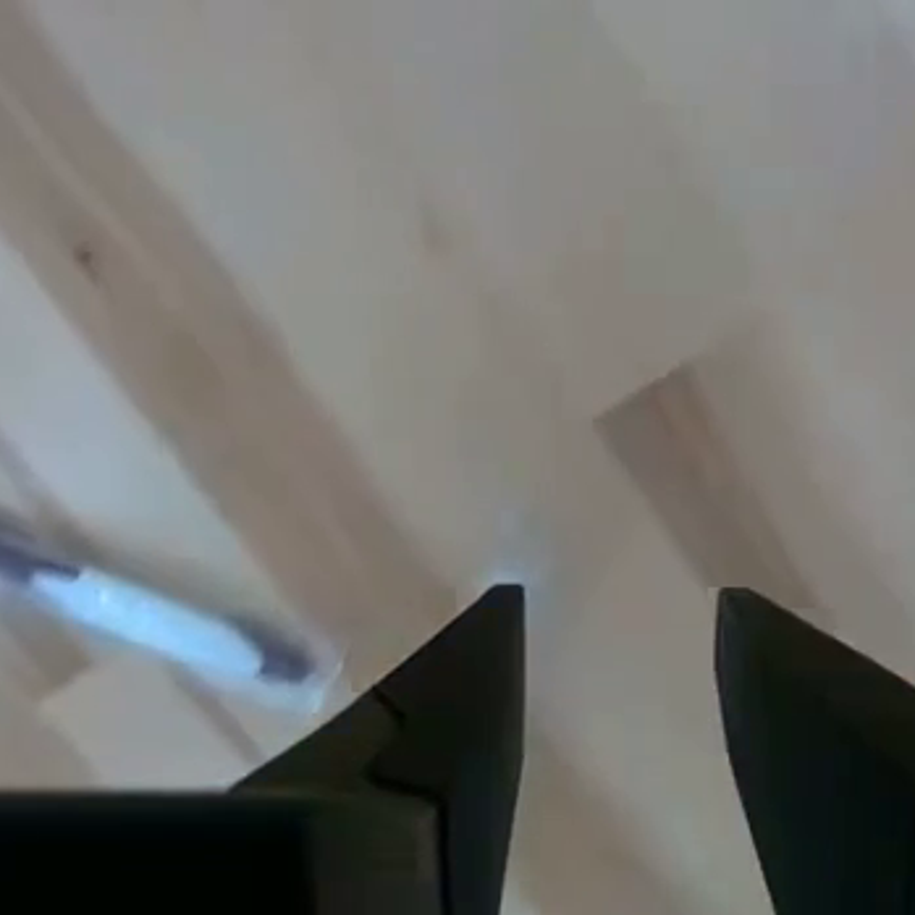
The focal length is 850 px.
> How much approach distance remains between the fingertips and the loose toothbrush at <40, 567>?
about 9.8 centimetres
> Give me the side offset to the loose toothbrush at <40, 567>, measured from the fingertips.
13.8 centimetres to the left
